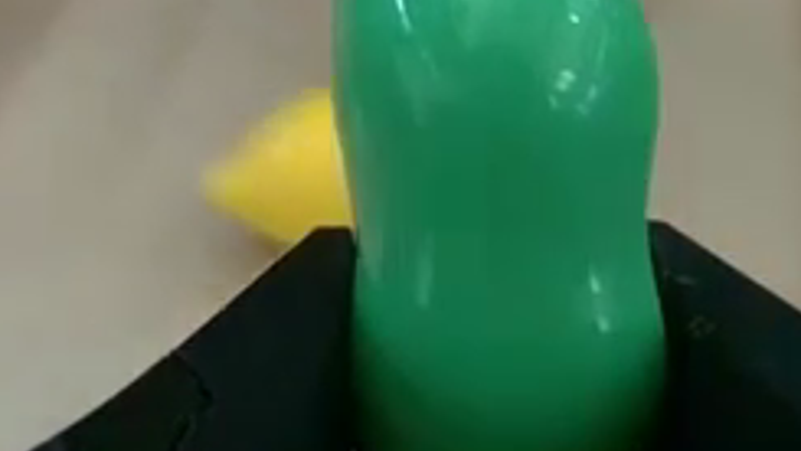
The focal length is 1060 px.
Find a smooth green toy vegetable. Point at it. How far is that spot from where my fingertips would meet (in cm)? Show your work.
Where the fingertips would meet: at (491, 285), depth ≈ 11.0 cm
Smooth green toy vegetable: at (495, 66), depth ≈ 7.7 cm
Ahead = object depth − fingertip depth = 7.7 − 11.0 = -3.3 cm
Right of the fingertips ≈ -0.3 cm
Down from the fingertips ≈ -2.1 cm
Total distance = √(ahead² + right² + down²) = √((-3.3)² + (-0.3)² + (-2.1)²) = 3.9 cm
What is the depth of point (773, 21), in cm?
34.1
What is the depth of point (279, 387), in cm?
7.2
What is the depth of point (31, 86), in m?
0.325
